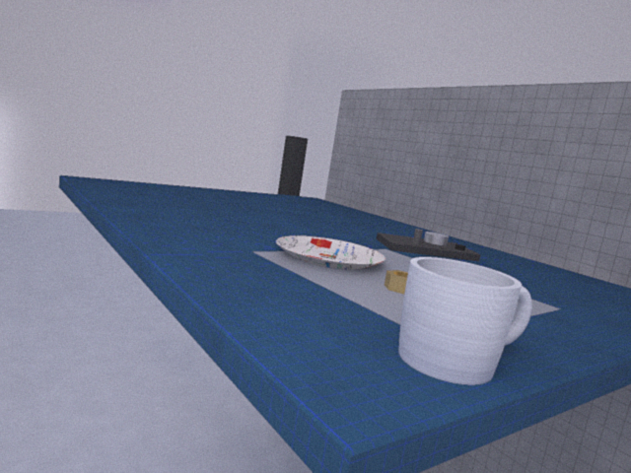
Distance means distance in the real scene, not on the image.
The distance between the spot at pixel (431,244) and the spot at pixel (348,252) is 0.198 m.
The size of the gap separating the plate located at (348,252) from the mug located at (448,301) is 0.178 m.
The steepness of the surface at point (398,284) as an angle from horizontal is 90°.
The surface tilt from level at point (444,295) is 89°.
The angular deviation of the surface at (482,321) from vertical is 2°.
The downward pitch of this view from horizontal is 10°.
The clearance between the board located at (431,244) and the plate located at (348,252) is 0.095 m.
